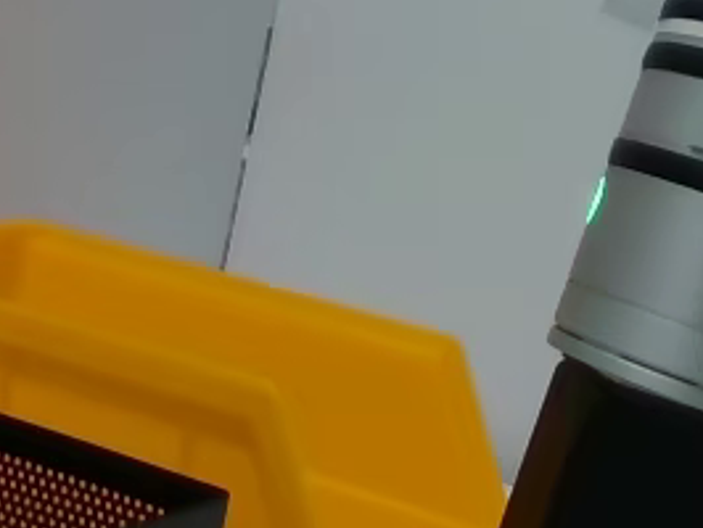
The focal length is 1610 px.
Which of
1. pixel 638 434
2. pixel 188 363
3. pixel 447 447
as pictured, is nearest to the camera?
pixel 638 434

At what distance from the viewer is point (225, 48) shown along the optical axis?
0.868 meters

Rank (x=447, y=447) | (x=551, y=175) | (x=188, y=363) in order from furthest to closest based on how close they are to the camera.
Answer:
1. (x=551, y=175)
2. (x=447, y=447)
3. (x=188, y=363)

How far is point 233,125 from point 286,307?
1.108 feet

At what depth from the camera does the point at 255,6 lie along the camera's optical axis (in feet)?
2.916

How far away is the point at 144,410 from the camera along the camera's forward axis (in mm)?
456

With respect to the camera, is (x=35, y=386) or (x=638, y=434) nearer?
(x=638, y=434)

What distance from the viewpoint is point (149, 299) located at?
1.971 ft

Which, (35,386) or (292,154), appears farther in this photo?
(292,154)

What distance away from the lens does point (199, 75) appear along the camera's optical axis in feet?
2.789

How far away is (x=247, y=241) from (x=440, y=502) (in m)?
0.388

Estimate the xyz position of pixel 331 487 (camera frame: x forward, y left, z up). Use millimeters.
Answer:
(574, 7, -79)

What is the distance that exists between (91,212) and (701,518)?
0.498m

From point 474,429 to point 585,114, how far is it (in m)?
0.344

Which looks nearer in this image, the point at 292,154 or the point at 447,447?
the point at 447,447

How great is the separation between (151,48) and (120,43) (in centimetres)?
3.0

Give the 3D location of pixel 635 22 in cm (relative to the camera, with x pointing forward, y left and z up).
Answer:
(84.9, -15.2, 12.9)

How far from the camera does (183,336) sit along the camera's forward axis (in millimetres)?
595

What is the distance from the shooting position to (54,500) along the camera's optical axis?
397 millimetres

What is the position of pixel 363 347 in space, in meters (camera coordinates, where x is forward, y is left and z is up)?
(0.568, -0.004, -0.029)

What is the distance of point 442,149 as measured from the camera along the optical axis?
887 millimetres

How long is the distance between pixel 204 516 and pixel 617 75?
1.783 feet

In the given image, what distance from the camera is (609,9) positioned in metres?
0.852
